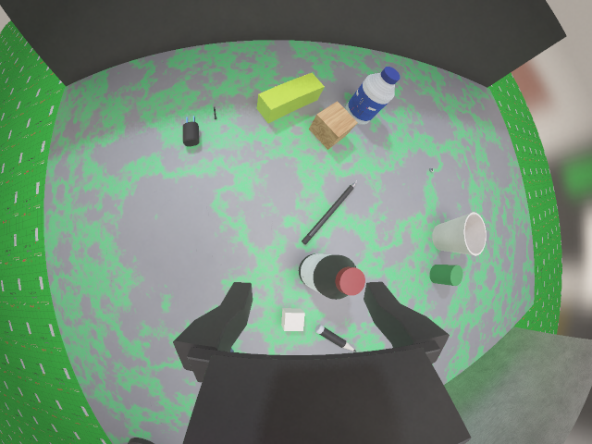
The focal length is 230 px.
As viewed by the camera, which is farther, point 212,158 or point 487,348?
point 487,348

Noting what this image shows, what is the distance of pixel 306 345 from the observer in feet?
1.161

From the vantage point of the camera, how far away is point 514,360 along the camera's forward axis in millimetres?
446

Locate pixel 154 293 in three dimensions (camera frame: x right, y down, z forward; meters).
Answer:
(-0.226, 0.114, 0.313)

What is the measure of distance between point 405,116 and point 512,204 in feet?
1.653

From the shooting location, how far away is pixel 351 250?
1.275 ft

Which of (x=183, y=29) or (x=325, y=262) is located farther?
(x=183, y=29)

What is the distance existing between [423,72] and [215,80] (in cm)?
55.4

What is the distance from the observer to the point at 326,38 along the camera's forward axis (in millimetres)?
439

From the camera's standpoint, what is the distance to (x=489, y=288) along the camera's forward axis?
465mm

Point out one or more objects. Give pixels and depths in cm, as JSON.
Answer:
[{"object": "block", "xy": [289, 97], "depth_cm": 34.9}, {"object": "pen", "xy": [328, 214], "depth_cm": 37.8}, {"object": "cube", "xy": [292, 319], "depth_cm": 32.6}, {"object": "bottle", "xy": [331, 276], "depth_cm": 25.4}, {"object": "plug", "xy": [191, 133], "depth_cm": 32.8}, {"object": "marker", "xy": [333, 338], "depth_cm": 35.0}]

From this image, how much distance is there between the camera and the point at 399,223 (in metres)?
0.416

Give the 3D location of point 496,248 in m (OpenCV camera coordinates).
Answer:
(0.563, 0.074, 0.485)

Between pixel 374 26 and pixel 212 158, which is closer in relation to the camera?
pixel 212 158

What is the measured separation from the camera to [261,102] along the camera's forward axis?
0.350m

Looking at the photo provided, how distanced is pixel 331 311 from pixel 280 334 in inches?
3.66

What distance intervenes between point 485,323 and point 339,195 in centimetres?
55.6

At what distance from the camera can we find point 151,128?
13.36 inches
